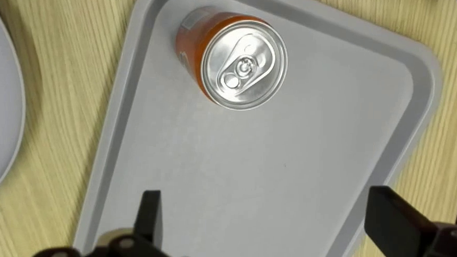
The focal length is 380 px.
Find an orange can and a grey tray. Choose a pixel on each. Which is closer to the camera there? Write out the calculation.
Orange can: pixel (229, 46), depth ≈ 22.2 cm
Grey tray: pixel (264, 171), depth ≈ 38.8 cm
Compare the depths: 22.2 < 38.8
Closer to the camera: orange can
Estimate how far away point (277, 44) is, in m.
0.226
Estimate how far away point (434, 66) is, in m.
0.352
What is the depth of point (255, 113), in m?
0.360
